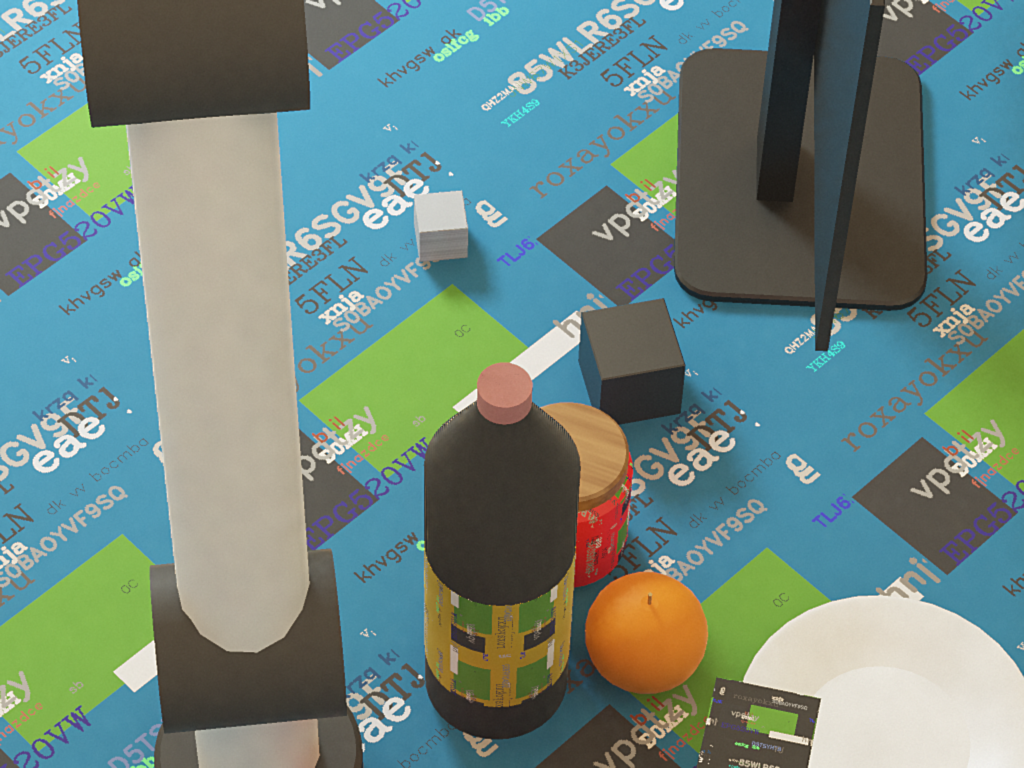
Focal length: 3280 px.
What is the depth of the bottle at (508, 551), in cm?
186.8
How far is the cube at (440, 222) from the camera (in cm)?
218.7
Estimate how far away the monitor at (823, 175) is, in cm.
224.8
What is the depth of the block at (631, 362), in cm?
215.9
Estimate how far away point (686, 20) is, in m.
2.345
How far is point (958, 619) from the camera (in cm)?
203.1
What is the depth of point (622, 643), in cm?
197.5
